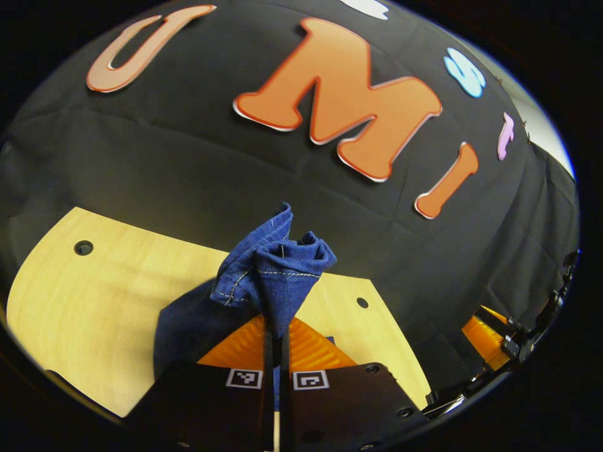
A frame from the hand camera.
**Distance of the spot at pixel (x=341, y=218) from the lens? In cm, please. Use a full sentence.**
The distance between the lens and the spot at pixel (x=341, y=218) is 51.0 centimetres.

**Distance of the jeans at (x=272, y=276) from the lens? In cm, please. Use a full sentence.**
The distance between the lens and the jeans at (x=272, y=276) is 11.9 centimetres.

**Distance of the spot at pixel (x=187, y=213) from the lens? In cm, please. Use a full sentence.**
The distance between the lens and the spot at pixel (x=187, y=213) is 41.0 centimetres.

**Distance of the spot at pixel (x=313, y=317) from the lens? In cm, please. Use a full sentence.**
The distance between the lens and the spot at pixel (x=313, y=317) is 49.6 centimetres.

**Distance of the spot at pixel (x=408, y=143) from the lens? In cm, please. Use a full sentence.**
The distance between the lens and the spot at pixel (x=408, y=143) is 37.6 centimetres.

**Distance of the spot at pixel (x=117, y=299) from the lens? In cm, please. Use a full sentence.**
The distance between the lens and the spot at pixel (x=117, y=299) is 25.4 centimetres.

